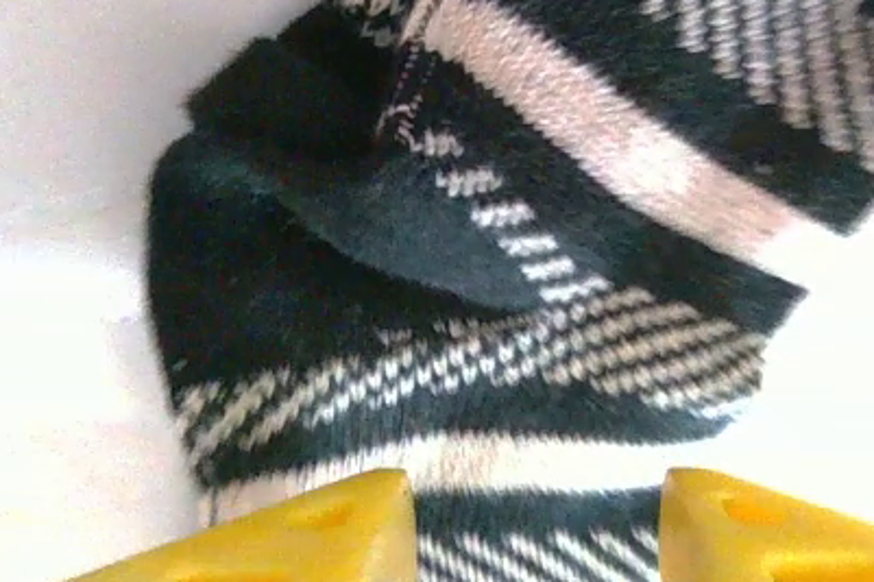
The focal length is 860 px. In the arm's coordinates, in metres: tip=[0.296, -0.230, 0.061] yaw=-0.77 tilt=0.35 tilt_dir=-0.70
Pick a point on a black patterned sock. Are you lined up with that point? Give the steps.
Black patterned sock: at (489, 225)
Going straight down, the gripper lands at: (442, 326)
Offset right in the picture: about 0.007 m
Offset up in the picture: about 0.017 m
Picture right, in the arm's axes = (cos(yaw), sin(yaw)) = (cos(-0.77), sin(-0.77)) = (0.718, -0.696)
Picture up, in the arm's axes = (-sin(yaw), cos(yaw)) = (0.696, 0.718)
Move = offset right * picture right + offset up * picture up = 0.007 * (0.718, -0.696) + 0.017 * (0.696, 0.718) = (0.017, 0.007) m
Target = tip + move = (0.296, -0.230) + (0.017, 0.007) = (0.313, -0.223) m
Distance to move = sqrt(0.017^2 + 0.007^2) = 0.018 m
Lined up (within 0.02 m)? 0.018 < 0.02, so yes
